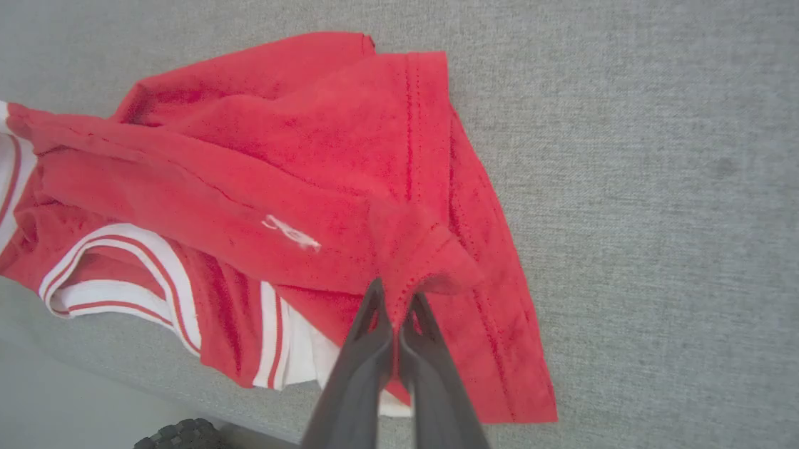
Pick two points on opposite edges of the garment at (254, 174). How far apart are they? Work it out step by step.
Real size ≈ 16.5 cm
Edge pixels: (225, 373), (274, 43)
Size in pixels = √((274 - 225)² + (373 - 43)²) = 334 px
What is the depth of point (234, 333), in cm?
17.8
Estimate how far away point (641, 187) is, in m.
0.12
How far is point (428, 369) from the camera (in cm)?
7.2
